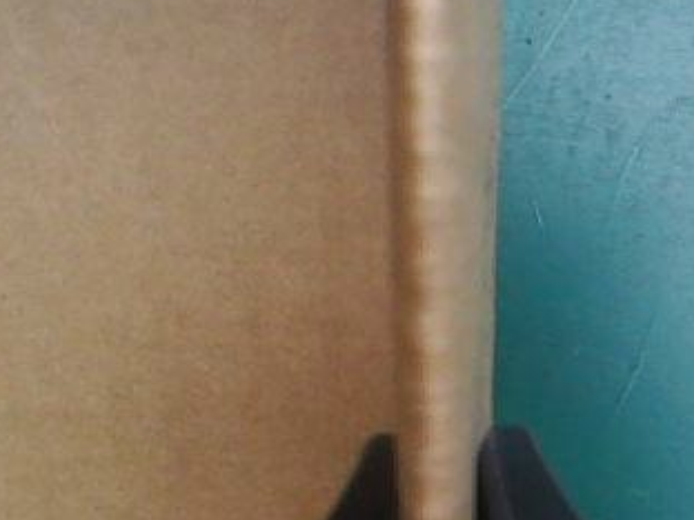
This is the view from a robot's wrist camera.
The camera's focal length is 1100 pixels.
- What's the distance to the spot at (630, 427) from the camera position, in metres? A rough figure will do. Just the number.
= 0.32
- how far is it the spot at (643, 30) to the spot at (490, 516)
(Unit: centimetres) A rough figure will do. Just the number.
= 26
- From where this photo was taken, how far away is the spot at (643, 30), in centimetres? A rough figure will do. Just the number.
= 33
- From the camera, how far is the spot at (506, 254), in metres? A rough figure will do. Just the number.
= 0.34
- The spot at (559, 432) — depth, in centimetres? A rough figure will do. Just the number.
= 33
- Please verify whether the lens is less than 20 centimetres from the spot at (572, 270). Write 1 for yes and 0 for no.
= 0
